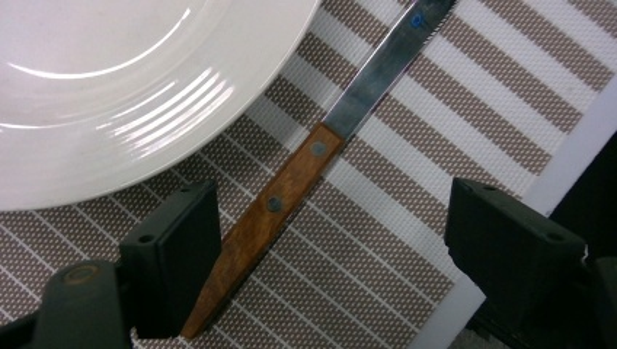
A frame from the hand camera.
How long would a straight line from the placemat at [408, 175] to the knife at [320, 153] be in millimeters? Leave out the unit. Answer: 39
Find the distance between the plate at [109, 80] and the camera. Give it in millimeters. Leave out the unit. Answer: 122
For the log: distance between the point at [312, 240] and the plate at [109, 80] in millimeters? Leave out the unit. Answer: 102
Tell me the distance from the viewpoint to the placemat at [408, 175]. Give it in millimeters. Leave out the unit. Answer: 135
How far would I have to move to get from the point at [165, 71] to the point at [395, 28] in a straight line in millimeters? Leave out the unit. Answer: 97
